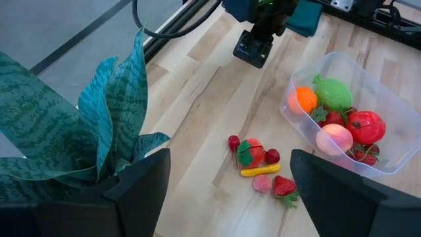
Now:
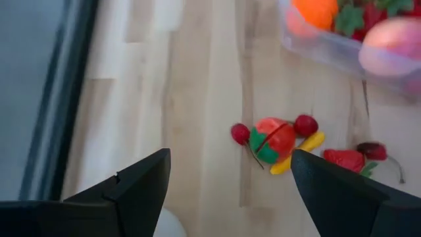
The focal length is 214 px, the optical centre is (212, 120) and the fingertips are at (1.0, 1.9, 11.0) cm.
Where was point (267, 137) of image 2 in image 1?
[251, 147]
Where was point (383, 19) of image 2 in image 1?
[336, 123]
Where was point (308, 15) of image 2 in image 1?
[300, 101]
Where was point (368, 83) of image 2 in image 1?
[315, 152]
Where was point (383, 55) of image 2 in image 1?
[327, 139]
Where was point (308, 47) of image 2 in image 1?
[292, 117]
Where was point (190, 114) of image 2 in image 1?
[207, 117]
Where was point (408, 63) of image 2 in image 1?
[337, 149]
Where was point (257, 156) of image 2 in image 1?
[238, 156]
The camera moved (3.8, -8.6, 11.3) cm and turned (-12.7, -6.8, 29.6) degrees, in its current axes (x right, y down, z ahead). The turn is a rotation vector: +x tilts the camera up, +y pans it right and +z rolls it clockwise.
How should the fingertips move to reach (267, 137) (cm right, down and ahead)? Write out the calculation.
Match in image 1: (251, 147)
Lens distortion: small
Corrected for the turn = (251, 147) rotated by (12.7, 6.8, -29.6) degrees = (274, 71)
Shift in y = 71 - 137 = -66 px
Pixels from centre = 71 - 120 = -49 px
Depth = (focal length · move down - pixels from centre · move ahead) / shift = (214 · (-8.6) - (-49) · 11.3) / (-66) = (-1840.4 - (-553.7)) / (-66) = -1286.7 / (-66) = 19.5 cm
Right of the camera = (x - centre x) · depth / focal length = (267 - 212) · 19.5 / 214 = 5.0 cm
Down from the camera = (y - centre y) · depth / focal length = (137 - 120) · 19.5 / 214 = 1.5 cm
Offset = (right, down, depth) - fingertips = (5.0, 1.5, 19.5) - (1.0, 1.9, 11.0) = (4.0, -0.4, 8.5) cm
If I closed now, would that point be between the fingertips? no
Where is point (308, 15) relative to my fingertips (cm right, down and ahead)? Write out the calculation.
Match in image 1: (300, 101)
Lens distortion: small, but there's too little parallax to triangulate reliably
Estimated depth ≈ 21.9 cm
Right of the camera ≈ 9.9 cm
Down from the camera ≈ -10.9 cm
Offset = (right, down, depth) - fingertips = (9.9, -10.9, 21.9) - (1.0, 1.9, 11.0) = (8.9, -12.8, 10.9) cm
If I closed now, would that point be between the fingertips? no
